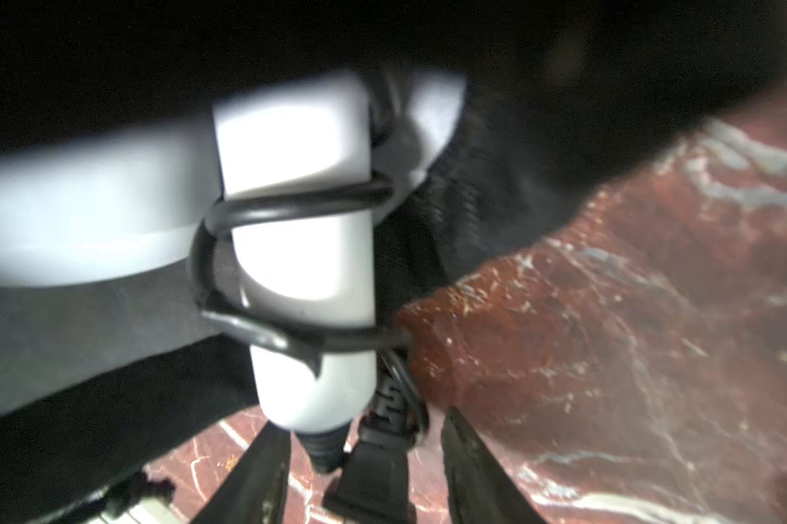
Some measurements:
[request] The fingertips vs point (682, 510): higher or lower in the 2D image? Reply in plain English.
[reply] The fingertips are higher in the 2D image.
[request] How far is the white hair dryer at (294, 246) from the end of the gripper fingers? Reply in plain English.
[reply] I estimate 0.07 metres.
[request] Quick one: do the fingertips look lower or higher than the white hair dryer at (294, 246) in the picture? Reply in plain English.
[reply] In the picture, the fingertips appear lower than the white hair dryer at (294, 246).
